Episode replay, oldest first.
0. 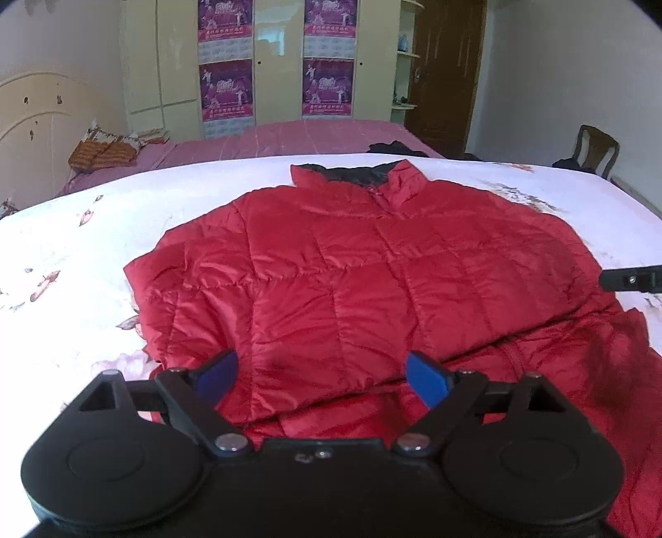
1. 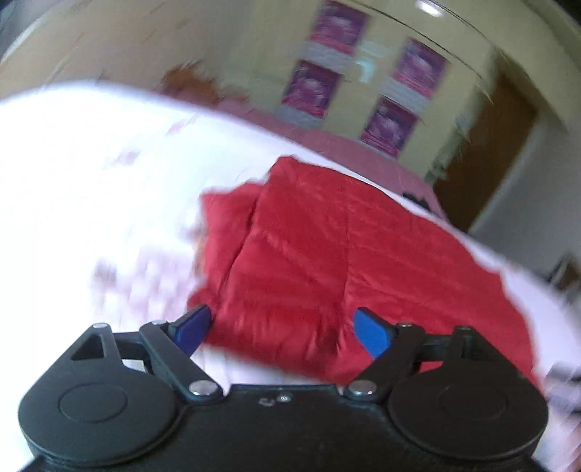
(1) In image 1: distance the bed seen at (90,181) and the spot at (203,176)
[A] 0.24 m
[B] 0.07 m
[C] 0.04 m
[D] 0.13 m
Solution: D
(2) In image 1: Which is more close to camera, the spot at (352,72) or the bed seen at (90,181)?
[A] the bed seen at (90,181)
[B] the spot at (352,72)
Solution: A
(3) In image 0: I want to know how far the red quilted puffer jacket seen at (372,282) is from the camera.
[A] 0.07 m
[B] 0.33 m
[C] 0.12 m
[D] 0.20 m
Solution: D
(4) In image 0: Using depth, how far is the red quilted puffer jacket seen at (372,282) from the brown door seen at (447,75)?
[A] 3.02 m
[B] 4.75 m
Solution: A
